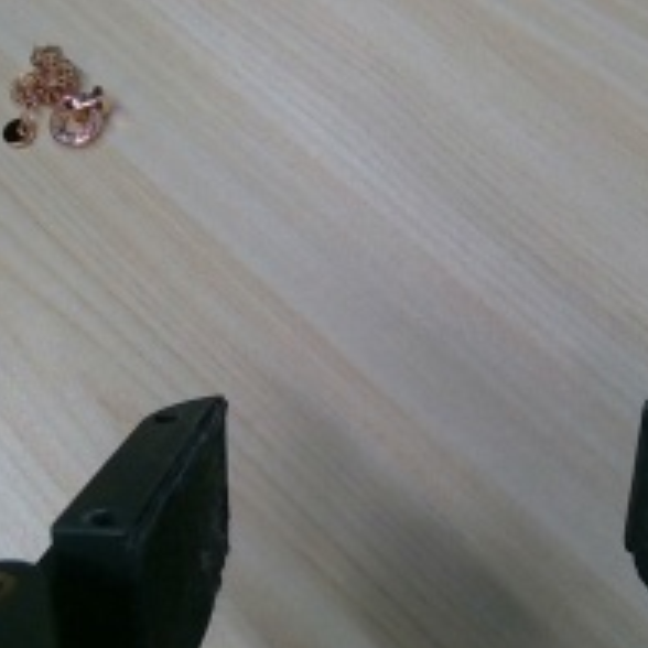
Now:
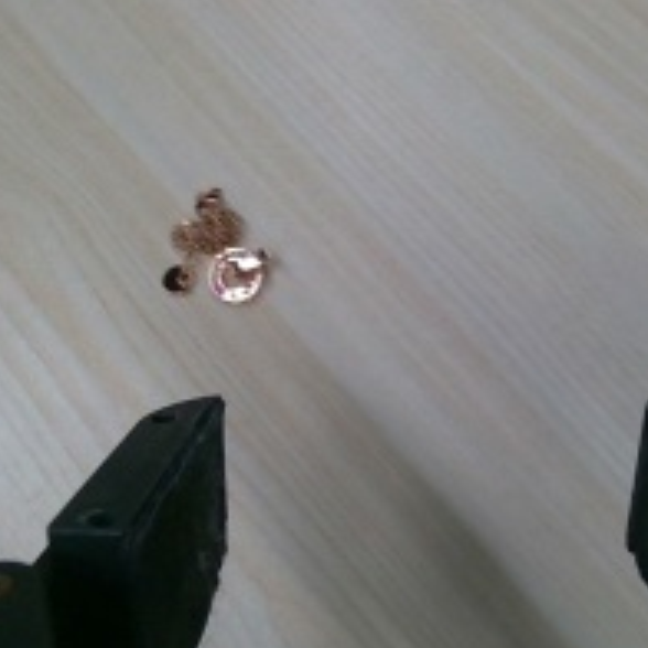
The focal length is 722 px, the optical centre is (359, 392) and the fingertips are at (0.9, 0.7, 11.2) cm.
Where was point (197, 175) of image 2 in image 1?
[35, 36]
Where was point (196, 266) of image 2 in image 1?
[35, 116]
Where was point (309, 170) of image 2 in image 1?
[144, 19]
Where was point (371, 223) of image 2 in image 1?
[209, 60]
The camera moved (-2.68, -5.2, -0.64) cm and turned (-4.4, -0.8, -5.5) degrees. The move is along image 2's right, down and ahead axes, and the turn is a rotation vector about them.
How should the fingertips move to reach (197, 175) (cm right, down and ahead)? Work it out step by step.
Match in image 1: (35, 36)
Lens distortion: small
Corrected for the turn = (35, 36) rotated by (4.4, 0.8, 5.5) degrees = (73, -64)
Disparity in y = -64 - 175 = -239 px
Pixels from centre = -64 - 392 = -456 px
Depth = (focal length * move down - pixels from centre * move ahead) / disparity = (722 * (-5.2) - (-456) * (-0.64)) / (-239) = (-3754.4 - 291.84) / (-239) = -4046.24 / (-239) = 16.9 cm
Right of the camera = (x - centre x) * depth / focal length = (197 - 359) * 16.9 / 722 = -3.8 cm
Down from the camera = (y - centre y) * depth / focal length = (175 - 392) * 16.9 / 722 = -5.1 cm
From the fingertips = (right, down, depth) - fingertips = (-3.8, -5.1, 16.9) - (0.9, 0.7, 11.2) = (-4.7, -5.8, 5.7) cm
Between the fingers? no
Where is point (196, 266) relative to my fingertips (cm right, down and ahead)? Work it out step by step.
Match in image 1: (35, 116)
Lens distortion: small
Corrected for the turn = (35, 116) rotated by (4.4, 0.8, 5.5) degrees = (67, 22)
Disparity in y = 22 - 266 = -244 px
Pixels from centre = 22 - 392 = -370 px
Depth = (focal length * move down - pixels from centre * move ahead) / disparity = (722 * (-5.2) - (-370) * (-0.64)) / (-244) = (-3754.4 - 236.8) / (-244) = -3991.2 / (-244) = 16.4 cm
Right of the camera = (x - centre x) * depth / focal length = (196 - 359) * 16.4 / 722 = -3.7 cm
Down from the camera = (y - centre y) * depth / focal length = (266 - 392) * 16.4 / 722 = -2.9 cm
From the fingertips = (right, down, depth) - fingertips = (-3.7, -2.9, 16.4) - (0.9, 0.7, 11.2) = (-4.6, -3.6, 5.2) cm
Between the fingers? no
